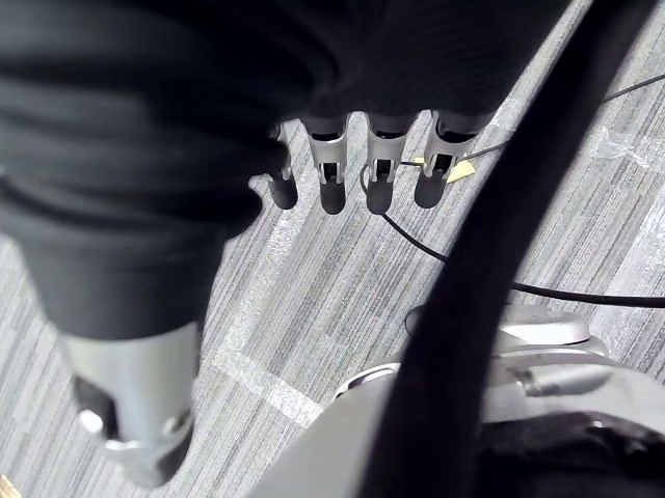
nearer to lens (pixel (266,220) / pixel (654,437)): pixel (654,437)
pixel (486,275) depth value (centimetres): 6.8
depth of pixel (286,242) (centimetres): 72.1
pixel (632,360) depth estimate (centimetres): 57.7
depth of pixel (190,277) (centimetres): 5.9
3D distance between pixel (486,275) and pixel (190,277) (centimetres): 6.1
